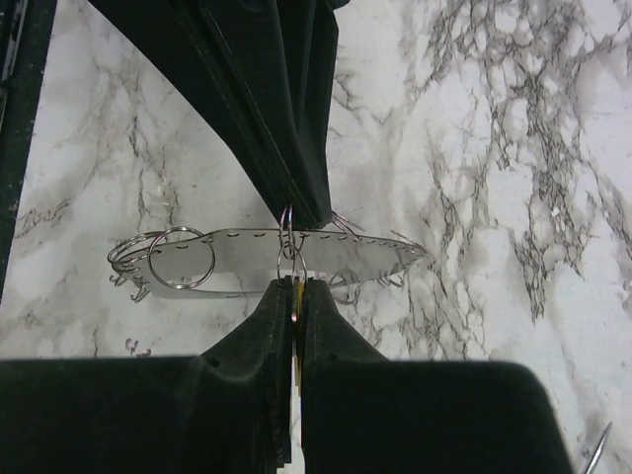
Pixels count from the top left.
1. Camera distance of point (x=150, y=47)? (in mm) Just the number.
99
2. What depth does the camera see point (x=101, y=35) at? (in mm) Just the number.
284
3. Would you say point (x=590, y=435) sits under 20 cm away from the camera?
no
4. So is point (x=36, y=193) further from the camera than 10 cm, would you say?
yes
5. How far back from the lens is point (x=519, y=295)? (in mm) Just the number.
298
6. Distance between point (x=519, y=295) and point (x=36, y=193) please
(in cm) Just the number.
35.9
